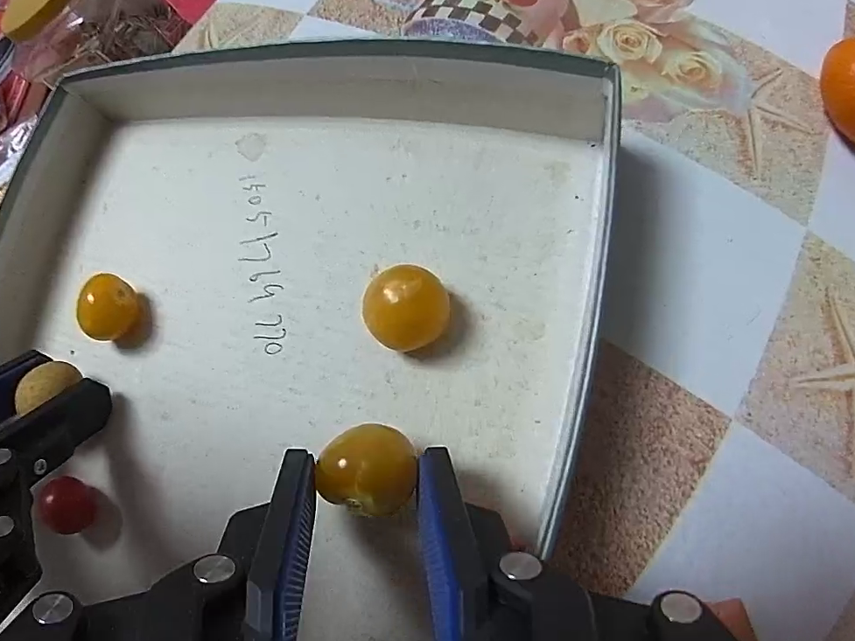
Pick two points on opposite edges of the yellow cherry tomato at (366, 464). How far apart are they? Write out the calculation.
Actual size ≈ 2.1 cm
Endpoints: (366, 423), (366, 515)
Size in pixels = 515 - 423 = 92 px
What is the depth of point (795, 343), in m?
0.112
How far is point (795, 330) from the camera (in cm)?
11.2
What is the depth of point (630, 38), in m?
0.146
